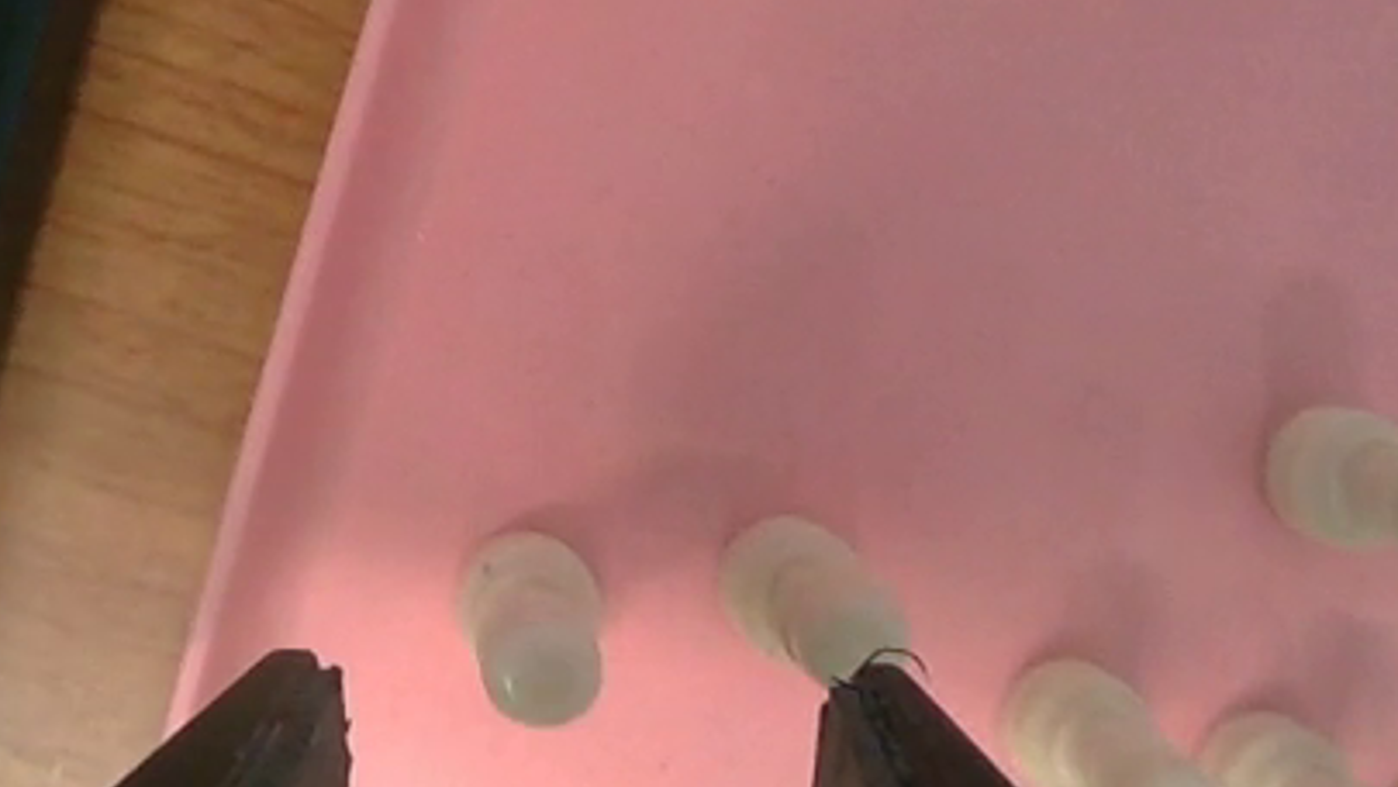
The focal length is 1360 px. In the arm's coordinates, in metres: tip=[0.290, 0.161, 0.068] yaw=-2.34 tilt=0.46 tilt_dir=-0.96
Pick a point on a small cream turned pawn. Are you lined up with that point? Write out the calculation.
Small cream turned pawn: at (1089, 743)
Where the gripper would land: (567, 618)
Gap right in the picture ≈ 0.057 m
Gap up in the picture ≈ -0.017 m
Picture right, in the arm's axes = (cos(yaw), sin(yaw)) = (cos(-2.34), sin(-2.34)) = (-0.696, -0.718)
Picture up, in the arm's axes = (-sin(yaw), cos(yaw)) = (0.718, -0.696)
Move = gap right × picture right + gap up × picture up = 0.057 × (-0.696, -0.718) + (-0.017) × (0.718, -0.696) = (-0.052, -0.029) m
New position = tip + move = (0.290, 0.161) + (-0.052, -0.029) = (0.238, 0.132) m
Length of the move = √((-0.052)² + (-0.029)²) = 0.060 m
Lined up (within 0.02 m)? 0.060 ≥ 0.02, so no
